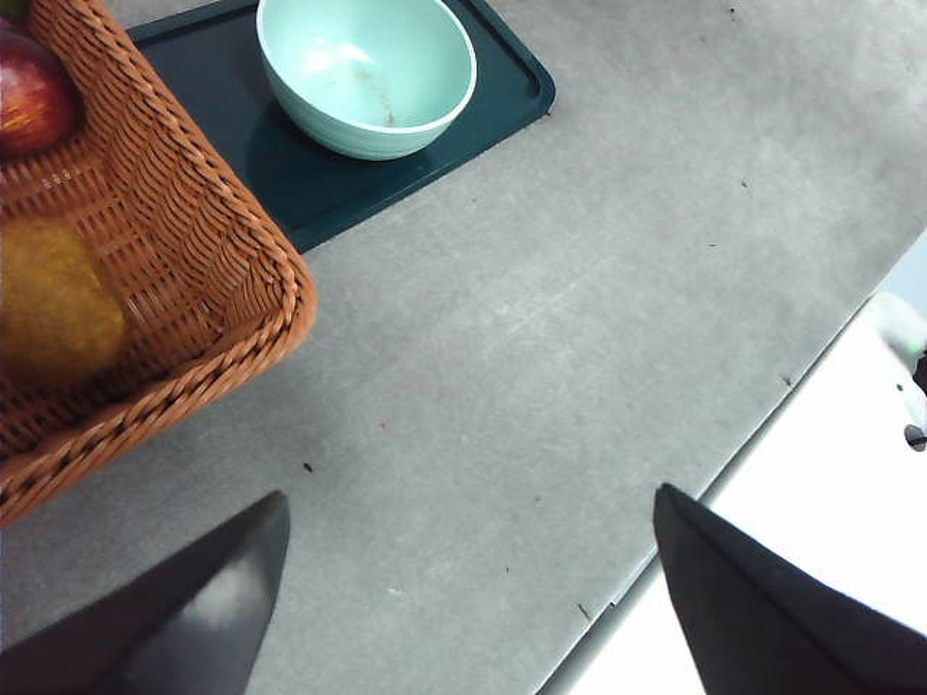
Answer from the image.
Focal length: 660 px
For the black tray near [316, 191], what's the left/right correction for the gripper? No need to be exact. Left 92 mm
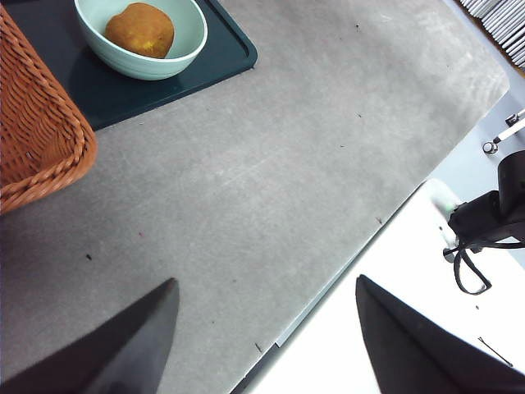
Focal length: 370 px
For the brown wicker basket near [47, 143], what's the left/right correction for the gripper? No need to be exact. Left 169 mm
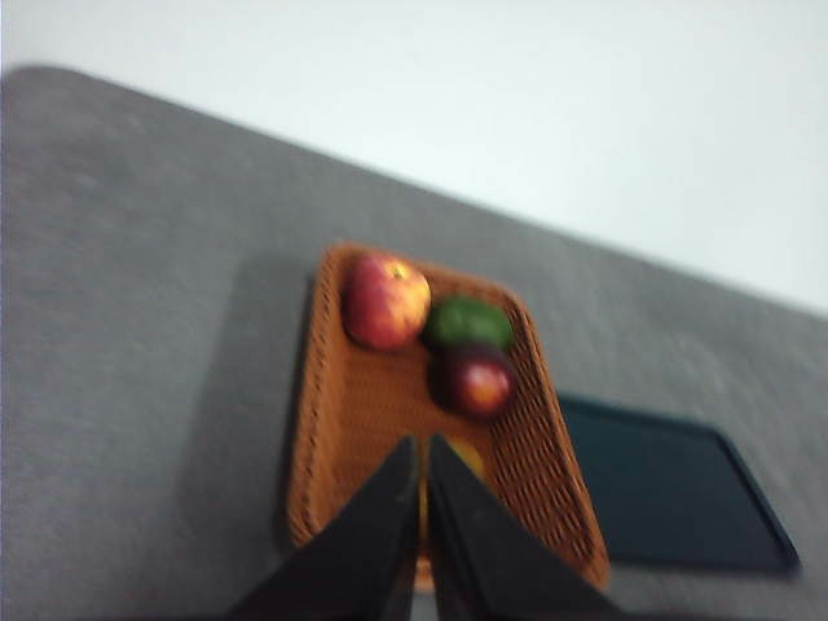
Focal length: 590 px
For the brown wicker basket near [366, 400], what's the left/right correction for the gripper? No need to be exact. Left 45 mm
